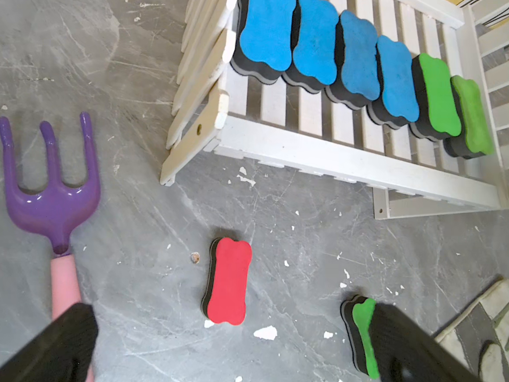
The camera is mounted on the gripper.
Question: Say how far the tool tip is from the purple garden fork.
Answer: The purple garden fork is located 21.6 centimetres from the end effector's fingertips.

Question: By how much, and which way, is the red eraser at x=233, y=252 off to the side of the gripper?
Answer: Measured left/right from the fingertips, the red eraser sits 0.6 centimetres to the right.

Question: Is the gripper going to be short of the red eraser even after moving 40 centimetres in the direction it points? True or false?
Answer: False

